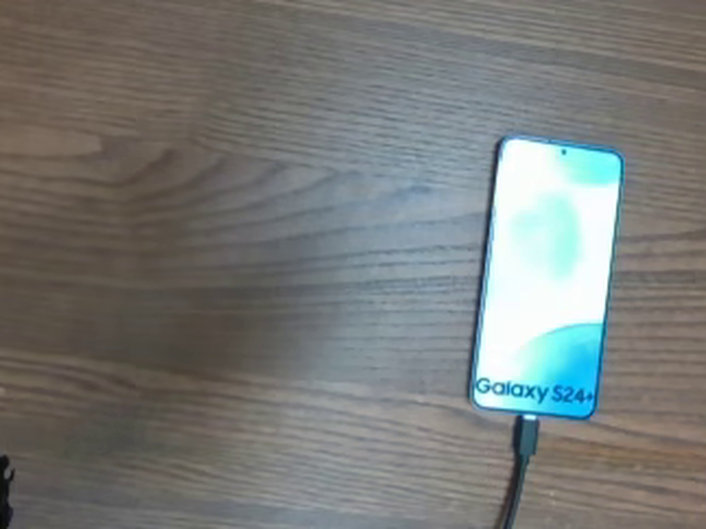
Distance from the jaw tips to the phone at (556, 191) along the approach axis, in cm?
31 cm
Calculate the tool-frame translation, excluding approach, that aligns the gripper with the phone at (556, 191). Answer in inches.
5 in right and 4 in down
